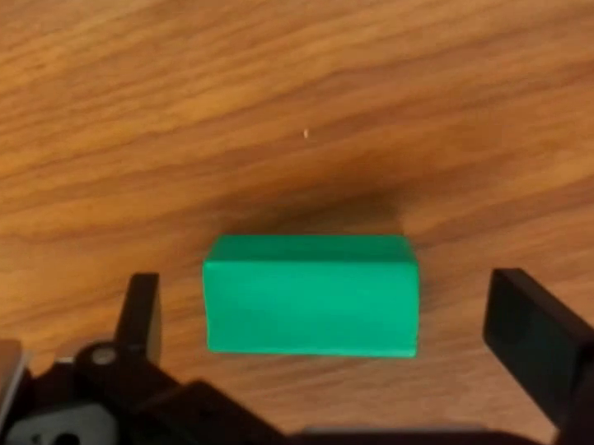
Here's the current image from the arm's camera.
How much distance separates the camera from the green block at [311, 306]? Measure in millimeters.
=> 169 millimeters
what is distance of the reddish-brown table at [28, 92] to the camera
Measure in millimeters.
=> 191 millimeters
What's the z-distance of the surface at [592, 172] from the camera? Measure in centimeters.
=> 18.8 centimeters
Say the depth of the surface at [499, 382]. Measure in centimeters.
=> 21.1 centimeters
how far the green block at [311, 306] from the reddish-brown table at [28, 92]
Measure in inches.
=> 4.5 inches
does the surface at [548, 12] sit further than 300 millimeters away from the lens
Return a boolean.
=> false
